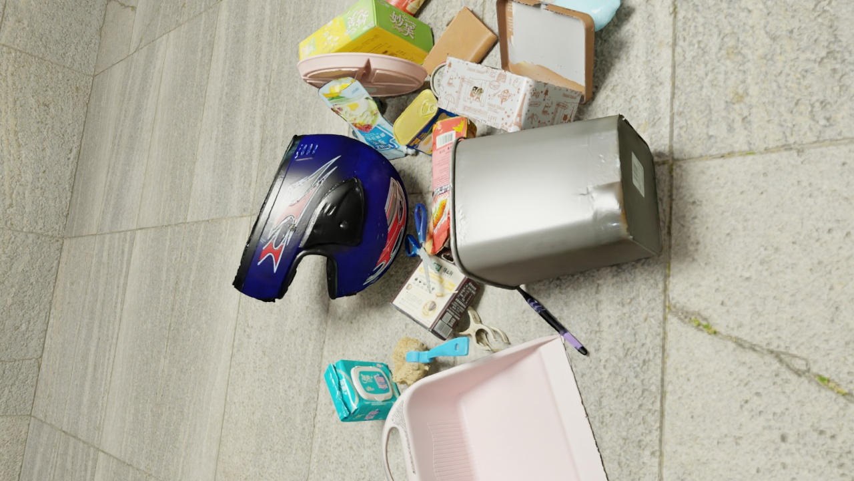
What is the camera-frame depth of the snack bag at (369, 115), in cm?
108.8
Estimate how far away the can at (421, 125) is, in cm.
104.9
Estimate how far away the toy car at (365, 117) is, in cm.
120.6
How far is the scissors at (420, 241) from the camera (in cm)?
97.0
